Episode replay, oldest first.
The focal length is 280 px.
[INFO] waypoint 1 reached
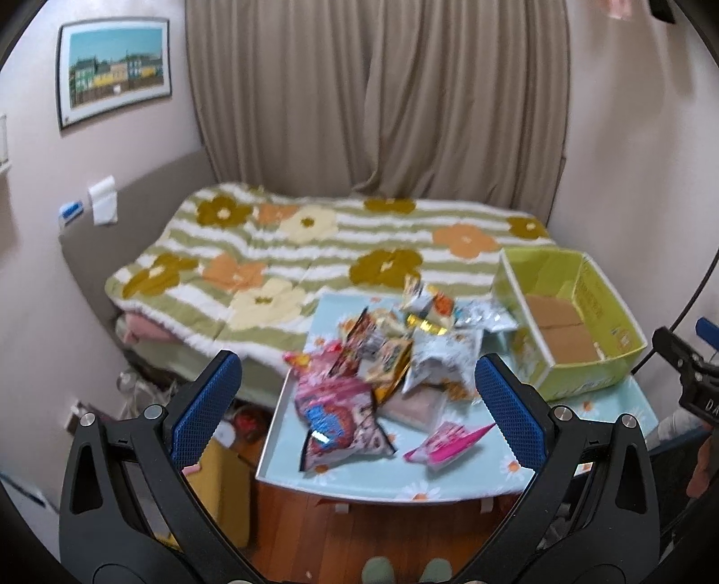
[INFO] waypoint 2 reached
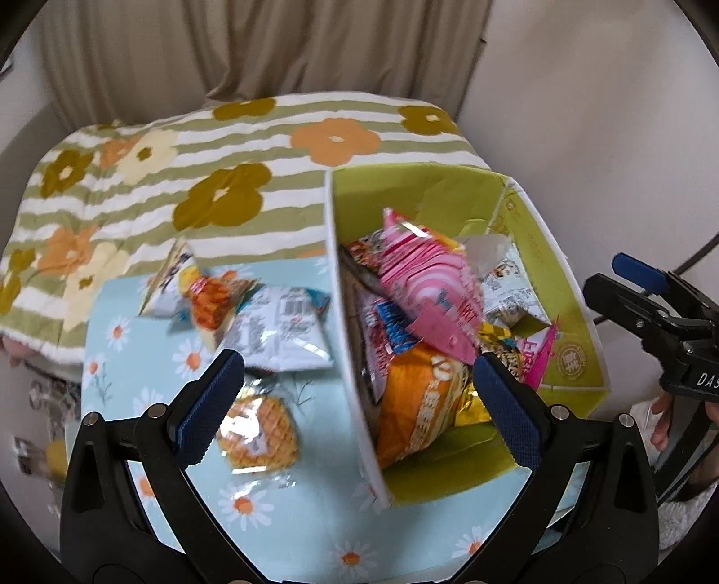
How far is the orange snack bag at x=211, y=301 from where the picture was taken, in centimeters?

Approx. 26.1 cm.

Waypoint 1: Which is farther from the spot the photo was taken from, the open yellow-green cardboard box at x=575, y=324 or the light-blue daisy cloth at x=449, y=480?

The open yellow-green cardboard box.

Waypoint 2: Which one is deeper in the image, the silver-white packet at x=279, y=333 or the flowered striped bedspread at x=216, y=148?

The flowered striped bedspread.

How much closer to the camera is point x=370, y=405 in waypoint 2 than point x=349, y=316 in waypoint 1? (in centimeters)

35.1 cm.

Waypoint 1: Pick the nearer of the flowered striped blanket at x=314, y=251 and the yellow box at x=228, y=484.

The yellow box.

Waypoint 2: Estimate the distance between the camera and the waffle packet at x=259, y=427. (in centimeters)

Approx. 22.9 cm.

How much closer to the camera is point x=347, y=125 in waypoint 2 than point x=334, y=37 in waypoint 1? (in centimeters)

17.7 cm.

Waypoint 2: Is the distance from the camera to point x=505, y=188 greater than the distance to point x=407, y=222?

Yes.

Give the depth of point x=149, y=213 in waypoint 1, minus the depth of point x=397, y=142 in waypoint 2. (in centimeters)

16.6 cm.

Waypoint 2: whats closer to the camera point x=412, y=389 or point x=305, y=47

Point x=412, y=389.

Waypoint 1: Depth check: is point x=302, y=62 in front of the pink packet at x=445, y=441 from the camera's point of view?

No.

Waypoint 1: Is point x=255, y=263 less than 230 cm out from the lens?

Yes.

